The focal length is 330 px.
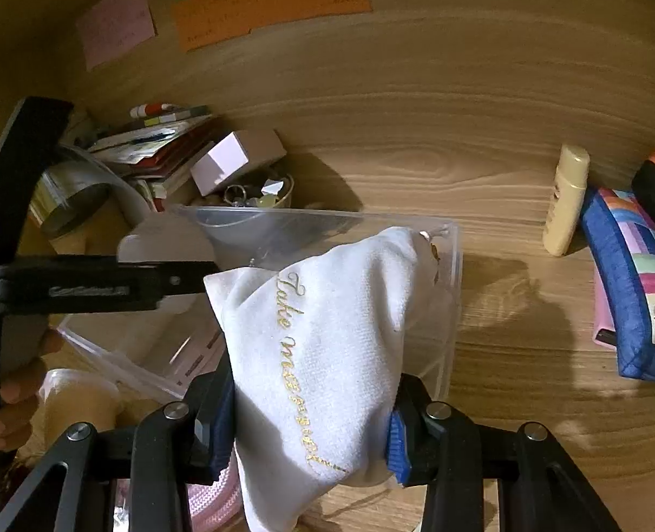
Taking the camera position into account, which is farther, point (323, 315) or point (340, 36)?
point (340, 36)

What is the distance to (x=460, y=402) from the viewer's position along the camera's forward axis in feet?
0.624

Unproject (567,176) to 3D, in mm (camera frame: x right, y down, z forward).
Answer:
(198, -72, 215)

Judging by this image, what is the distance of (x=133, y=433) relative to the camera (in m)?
0.067

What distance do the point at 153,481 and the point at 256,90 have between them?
0.339 meters

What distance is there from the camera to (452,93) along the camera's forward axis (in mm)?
251

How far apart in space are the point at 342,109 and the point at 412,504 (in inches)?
12.56

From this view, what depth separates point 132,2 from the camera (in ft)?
0.803

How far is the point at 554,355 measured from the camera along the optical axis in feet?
0.642

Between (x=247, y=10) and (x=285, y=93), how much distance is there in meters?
0.096

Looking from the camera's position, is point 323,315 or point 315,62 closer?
point 323,315

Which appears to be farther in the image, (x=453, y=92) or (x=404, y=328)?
(x=453, y=92)

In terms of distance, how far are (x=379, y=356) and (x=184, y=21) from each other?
0.369 meters

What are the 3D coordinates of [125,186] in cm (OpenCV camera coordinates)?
(-19.9, -7.9, 28.1)

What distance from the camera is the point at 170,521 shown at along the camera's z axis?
4.0 centimetres

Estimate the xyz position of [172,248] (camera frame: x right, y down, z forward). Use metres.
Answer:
(-0.093, -0.011, 0.187)

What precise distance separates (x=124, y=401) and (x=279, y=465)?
0.219 m

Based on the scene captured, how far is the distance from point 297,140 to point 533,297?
0.888ft

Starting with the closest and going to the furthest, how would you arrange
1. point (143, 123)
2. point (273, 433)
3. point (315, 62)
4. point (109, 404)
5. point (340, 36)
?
1. point (273, 433)
2. point (109, 404)
3. point (340, 36)
4. point (315, 62)
5. point (143, 123)

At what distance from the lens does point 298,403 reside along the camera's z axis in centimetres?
8.0

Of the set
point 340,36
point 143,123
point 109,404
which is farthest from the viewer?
point 143,123

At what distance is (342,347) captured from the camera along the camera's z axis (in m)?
0.087

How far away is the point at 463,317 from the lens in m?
0.239
